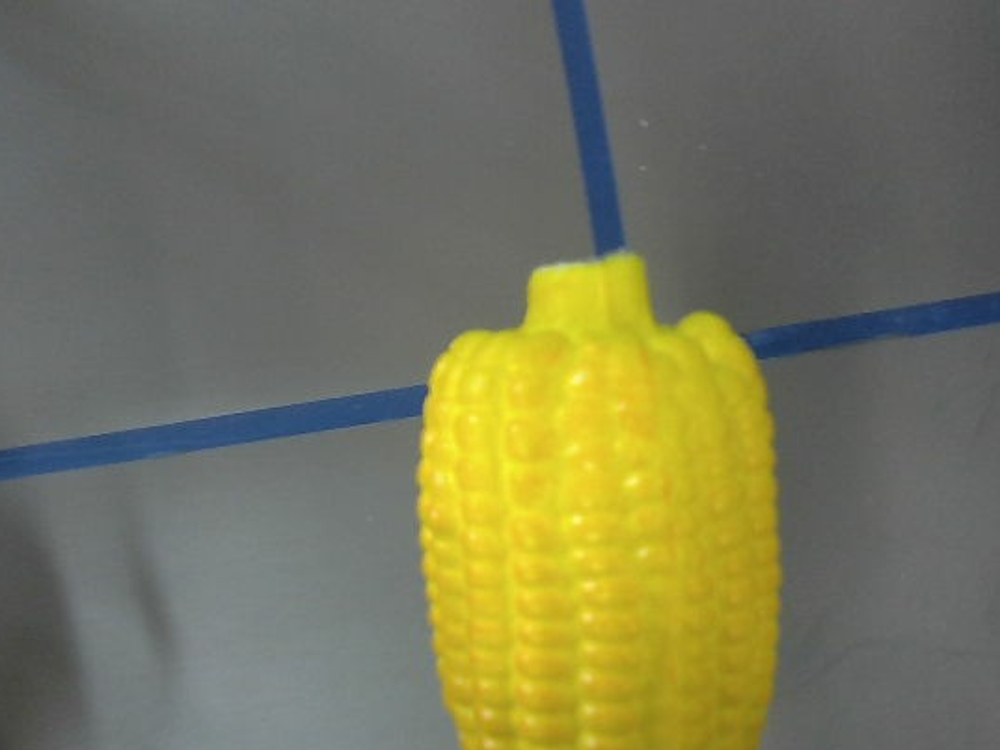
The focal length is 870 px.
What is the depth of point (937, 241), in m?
0.272
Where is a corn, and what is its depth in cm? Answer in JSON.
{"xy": [596, 507], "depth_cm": 10.8}
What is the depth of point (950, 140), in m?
0.270
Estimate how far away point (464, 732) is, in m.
0.122
